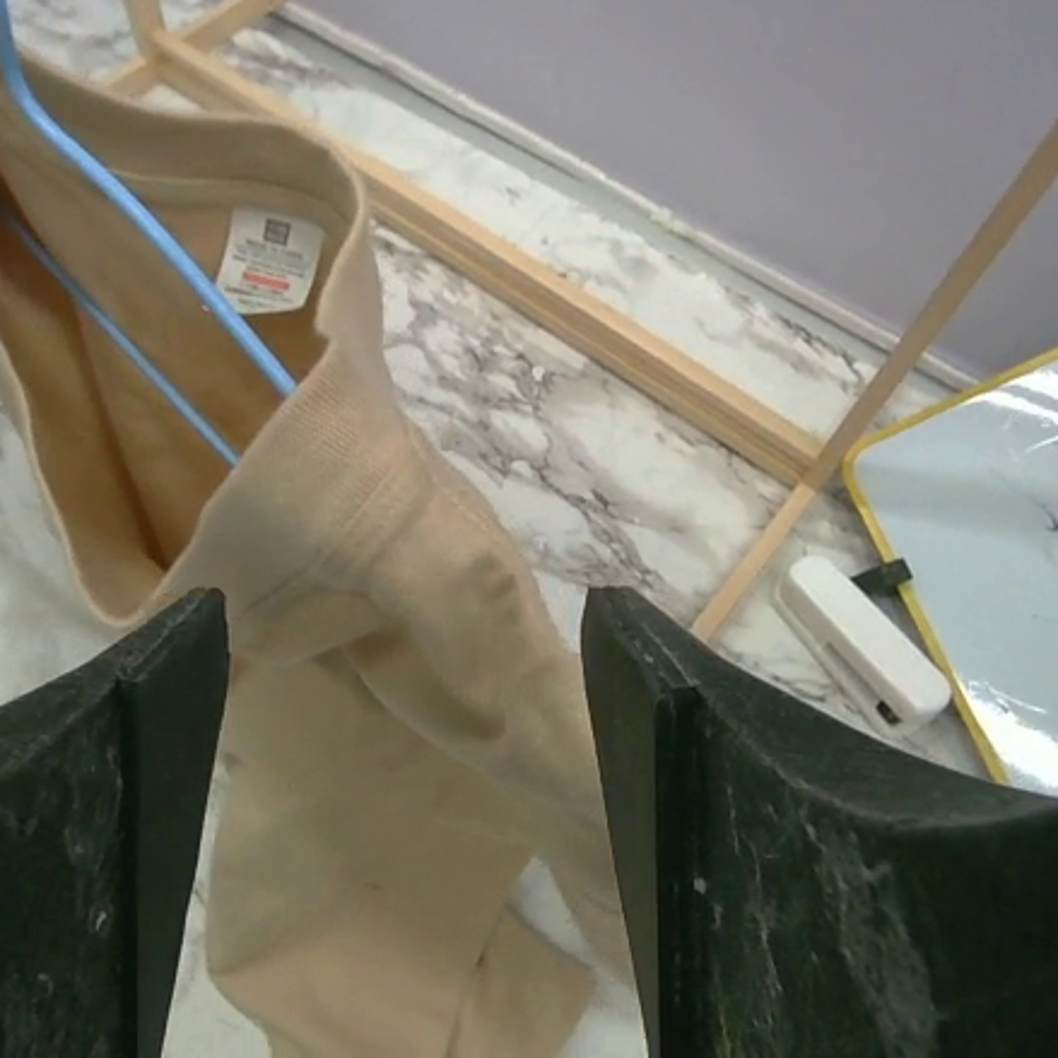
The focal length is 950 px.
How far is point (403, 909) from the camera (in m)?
0.462
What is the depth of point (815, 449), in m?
0.556
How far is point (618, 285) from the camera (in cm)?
66.7
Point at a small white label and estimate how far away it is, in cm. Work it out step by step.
Location: (271, 256)
Opposite edges: (257, 311), (281, 215)
Apparent size = sqrt((281 - 257)**2 + (311 - 215)**2) = 99 px
Actual size ~ 2.4 cm
Distance from the camera = focal length * actual size / apparent size = 950 * 2.4 / 99 = 23.0 cm
